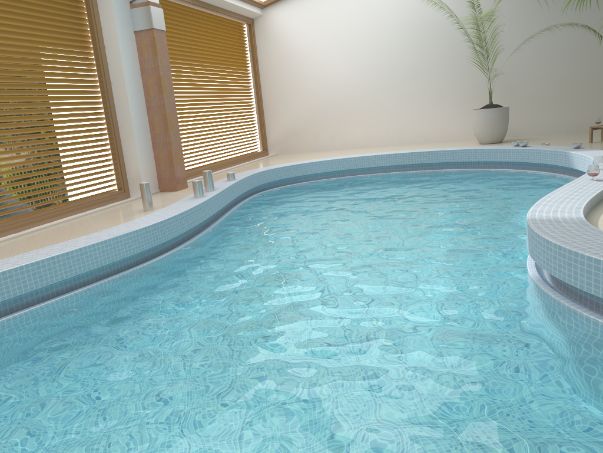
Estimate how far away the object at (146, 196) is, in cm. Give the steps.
Edges: (143, 182), (148, 210)
Real span ≈ 33.3 cm
Span in pixels = √((148 - 143)² + (210 - 182)²) = 28 px
Focal length ≈ 520 px
Depth = focal length × real span / span in pixels = 520 × 33.3 / 28 = 618.4 cm
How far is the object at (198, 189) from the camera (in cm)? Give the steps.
Edges: (196, 179), (199, 197)
Real span ≈ 20.7 cm
Span in pixels = √((199 - 196)² + (197 - 179)²) = 18 px
Depth = focal length × real span / span in pixels = 520 × 20.7 / 18 = 598.0 cm
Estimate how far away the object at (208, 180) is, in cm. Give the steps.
Edges: (206, 170), (209, 191)
Real span ≈ 26.8 cm
Span in pixels = √((209 - 206)² + (191 - 170)²) = 21 px
Depth = focal length × real span / span in pixels = 520 × 26.8 / 21 = 663.6 cm
